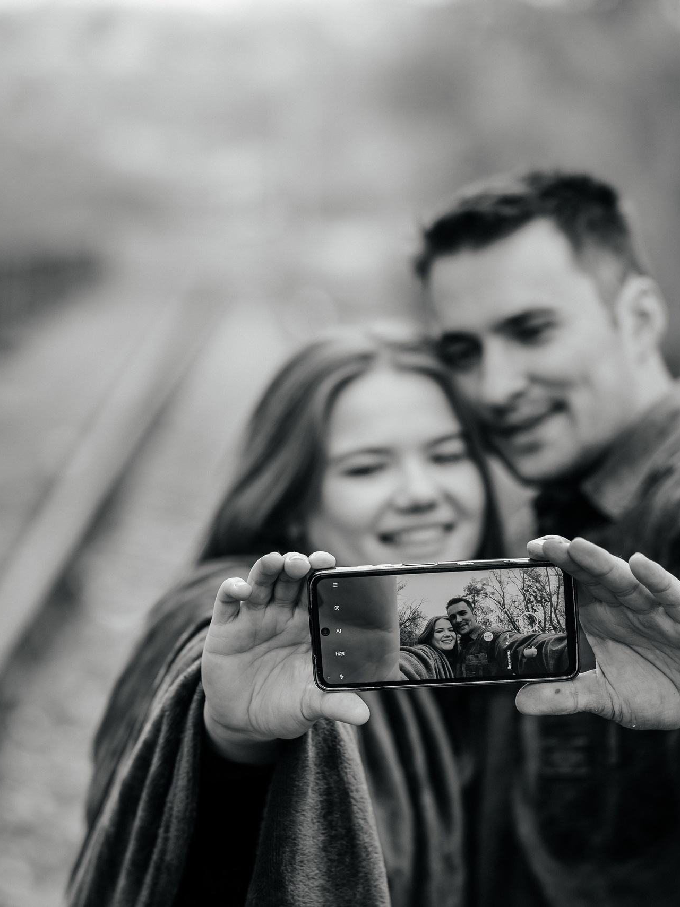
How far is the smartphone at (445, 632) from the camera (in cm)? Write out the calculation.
Edge pixels: (309, 632), (577, 618)
True size across the line of sight ≈ 16.8 cm
Size in pixels = sqrt((577 - 309)^2 + (632 - 618)^2) = 268 px
Focal length ≈ 3200 px
Distance from the camera = focal length * true size / size in pixels = 3200 * 16.8 / 268 = 200.6 cm
